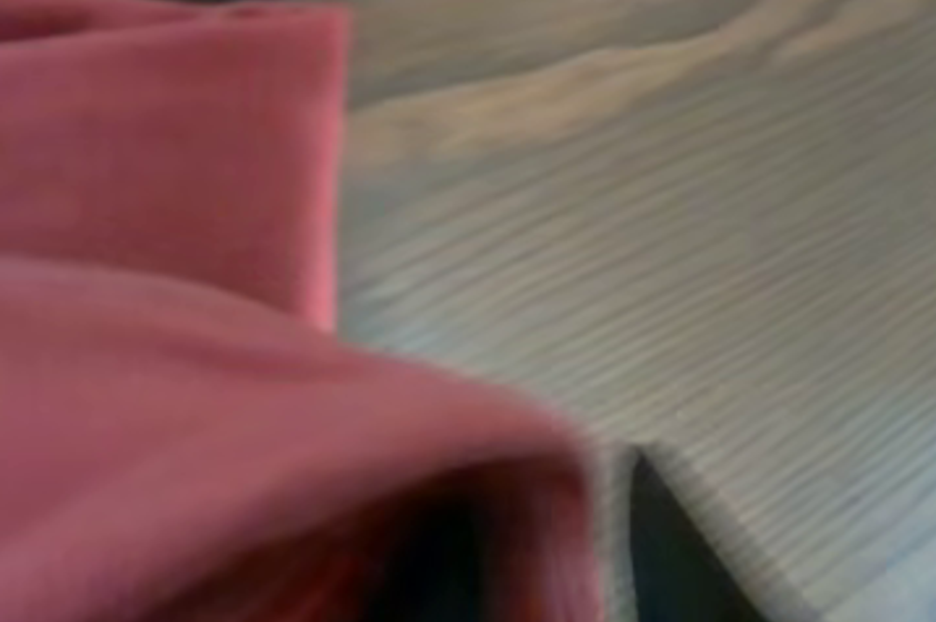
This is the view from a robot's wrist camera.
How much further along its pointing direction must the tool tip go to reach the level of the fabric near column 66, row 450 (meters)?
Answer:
0.016
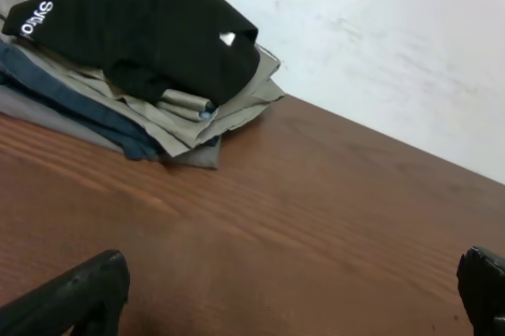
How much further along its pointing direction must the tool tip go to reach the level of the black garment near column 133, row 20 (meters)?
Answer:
0.275
